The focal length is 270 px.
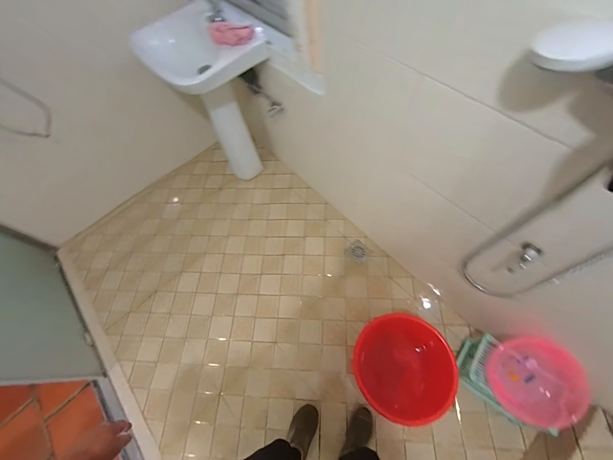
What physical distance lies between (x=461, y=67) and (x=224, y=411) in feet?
5.079

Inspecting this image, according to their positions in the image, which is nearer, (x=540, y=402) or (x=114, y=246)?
(x=540, y=402)

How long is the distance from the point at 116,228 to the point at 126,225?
0.184 ft

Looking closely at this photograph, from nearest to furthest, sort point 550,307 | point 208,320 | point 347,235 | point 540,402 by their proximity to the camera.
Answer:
point 540,402 → point 550,307 → point 208,320 → point 347,235

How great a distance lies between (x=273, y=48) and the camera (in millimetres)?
1010

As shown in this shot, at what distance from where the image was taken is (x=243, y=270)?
4.548 feet

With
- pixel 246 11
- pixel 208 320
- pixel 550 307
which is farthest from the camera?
pixel 208 320

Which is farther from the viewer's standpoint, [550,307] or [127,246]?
[127,246]

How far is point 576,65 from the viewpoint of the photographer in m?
0.332

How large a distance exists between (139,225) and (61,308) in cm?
51.2

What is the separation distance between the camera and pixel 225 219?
1.528 meters

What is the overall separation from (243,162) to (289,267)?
692mm

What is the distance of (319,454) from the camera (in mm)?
1019

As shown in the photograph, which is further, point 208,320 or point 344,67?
point 208,320

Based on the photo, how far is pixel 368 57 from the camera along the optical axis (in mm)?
880

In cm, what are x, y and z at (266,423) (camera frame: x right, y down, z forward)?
(-16.4, 78.8, 109.9)

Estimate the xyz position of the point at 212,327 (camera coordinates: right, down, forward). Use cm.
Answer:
(-44.0, 45.8, 126.6)

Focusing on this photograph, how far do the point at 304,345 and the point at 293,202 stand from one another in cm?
76.5

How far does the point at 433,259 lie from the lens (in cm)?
131.5

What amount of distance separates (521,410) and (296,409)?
801 millimetres

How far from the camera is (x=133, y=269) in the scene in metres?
1.421

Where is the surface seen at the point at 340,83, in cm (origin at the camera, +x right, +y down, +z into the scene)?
(12.0, -51.2, 94.6)

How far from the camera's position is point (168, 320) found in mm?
1298
